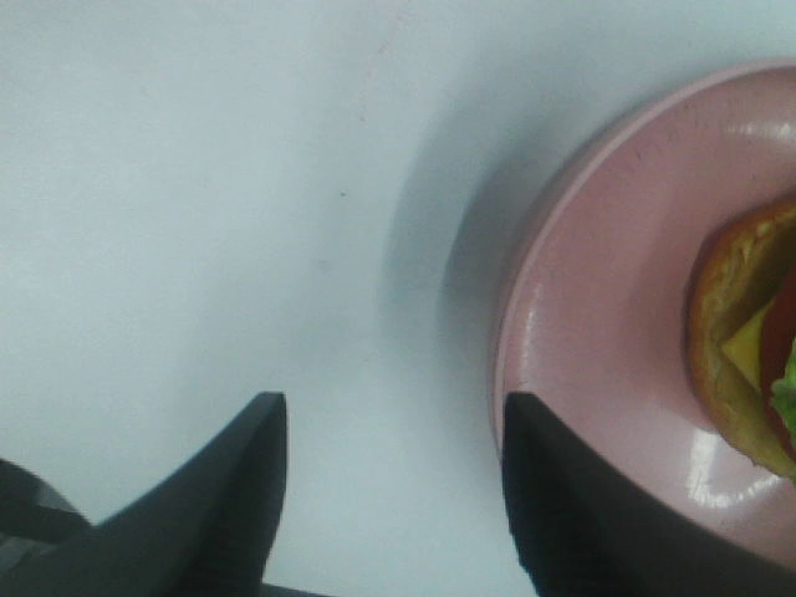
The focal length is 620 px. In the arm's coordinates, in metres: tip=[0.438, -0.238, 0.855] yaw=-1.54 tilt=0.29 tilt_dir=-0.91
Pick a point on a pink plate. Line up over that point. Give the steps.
Pink plate: pixel (610, 323)
Going straight down, the gripper lands at: (327, 315)
Error right in the image: about 0.105 m
Error up in the image: about -0.008 m
Image right, in the arm's axes = (cos(yaw), sin(yaw)) = (cos(-1.54), sin(-1.54)) = (0.031, -1.000)
Image up, in the arm's axes = (-sin(yaw), cos(yaw)) = (1.000, 0.031)
Move = error right * image right + error up * image up = 0.105 * (0.031, -1.000) + (-0.008) * (1.000, 0.031) = (-0.005, -0.105) m
New position = tip + move = (0.438, -0.238) + (-0.005, -0.105) = (0.433, -0.343) m
Distance to move = sqrt((-0.005)^2 + (-0.105)^2) = 0.105 m
Lined up to begin with (within 0.02 m)? 0.105 >= 0.02, so no
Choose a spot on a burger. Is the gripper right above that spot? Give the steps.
Burger: pixel (753, 337)
Going straight down, the gripper lands at: (327, 315)
Error right in the image: about 0.131 m
Error up in the image: about -0.004 m
Image right, in the arm's axes = (cos(yaw), sin(yaw)) = (cos(-1.54), sin(-1.54)) = (0.031, -1.000)
Image up, in the arm's axes = (-sin(yaw), cos(yaw)) = (1.000, 0.031)
Move = error right * image right + error up * image up = 0.131 * (0.031, -1.000) + (-0.004) * (1.000, 0.031) = (0.000, -0.131) m
New position = tip + move = (0.438, -0.238) + (0.000, -0.131) = (0.438, -0.369) m
Distance to move = sqrt(0.000^2 + (-0.131)^2) = 0.131 m
Lined up (within 0.02 m)? 0.131 >= 0.02, so no
